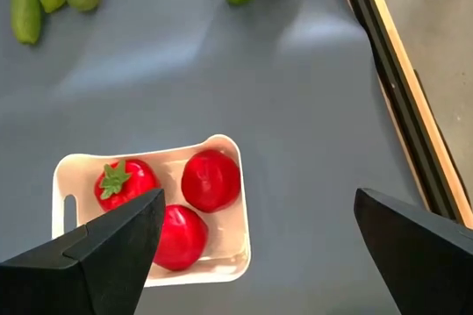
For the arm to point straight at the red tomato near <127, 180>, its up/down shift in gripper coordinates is 0.070 metres down.
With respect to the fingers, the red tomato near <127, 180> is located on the left.
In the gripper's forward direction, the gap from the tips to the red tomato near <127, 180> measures 0.172 metres.
